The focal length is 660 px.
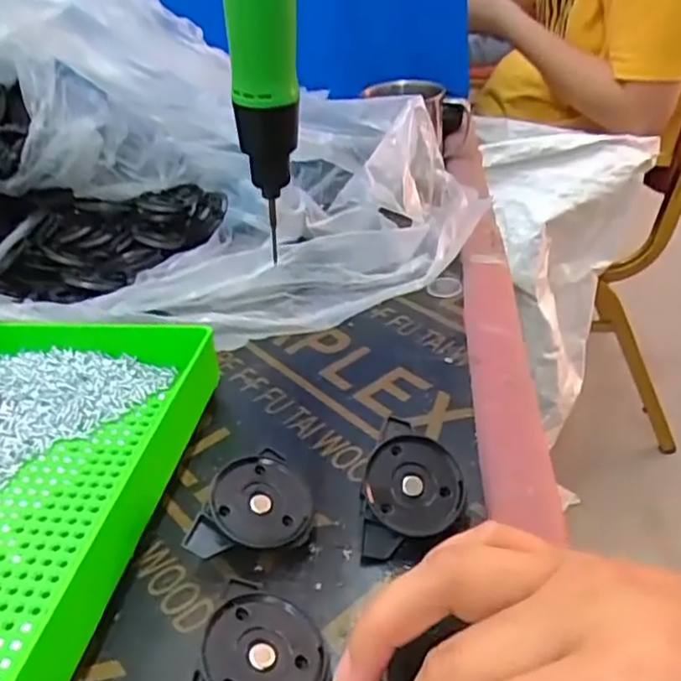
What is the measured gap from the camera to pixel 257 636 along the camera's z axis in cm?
22.9

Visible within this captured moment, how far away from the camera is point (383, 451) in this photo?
0.939 feet

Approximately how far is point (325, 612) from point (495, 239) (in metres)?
0.31

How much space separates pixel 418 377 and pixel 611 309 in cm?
84.0

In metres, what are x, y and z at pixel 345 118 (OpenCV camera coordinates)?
(0.004, -0.177, 0.529)

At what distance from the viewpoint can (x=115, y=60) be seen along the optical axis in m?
0.46

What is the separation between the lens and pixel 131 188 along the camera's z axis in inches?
22.27

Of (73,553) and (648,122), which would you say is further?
(648,122)

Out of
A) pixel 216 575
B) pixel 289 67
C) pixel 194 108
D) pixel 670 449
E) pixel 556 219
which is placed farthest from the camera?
pixel 670 449

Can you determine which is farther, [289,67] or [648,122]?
[648,122]

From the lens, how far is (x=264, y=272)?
43.9 centimetres

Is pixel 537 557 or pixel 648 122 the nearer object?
pixel 537 557

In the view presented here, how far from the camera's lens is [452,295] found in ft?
1.42

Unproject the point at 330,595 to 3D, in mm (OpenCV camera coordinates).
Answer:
(-4, 100, 262)

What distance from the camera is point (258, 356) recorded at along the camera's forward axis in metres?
0.40

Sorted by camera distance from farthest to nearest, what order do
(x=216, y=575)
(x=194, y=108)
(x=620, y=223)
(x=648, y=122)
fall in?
1. (x=648, y=122)
2. (x=620, y=223)
3. (x=194, y=108)
4. (x=216, y=575)

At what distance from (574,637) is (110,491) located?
0.21 meters

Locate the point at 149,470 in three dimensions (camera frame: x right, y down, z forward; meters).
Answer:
(-0.091, 0.062, 0.317)

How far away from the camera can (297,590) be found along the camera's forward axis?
0.867 ft

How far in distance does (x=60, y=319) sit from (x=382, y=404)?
192mm

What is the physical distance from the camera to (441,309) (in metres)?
0.42

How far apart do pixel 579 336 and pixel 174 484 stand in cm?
75.5

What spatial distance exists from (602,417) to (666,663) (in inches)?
51.03
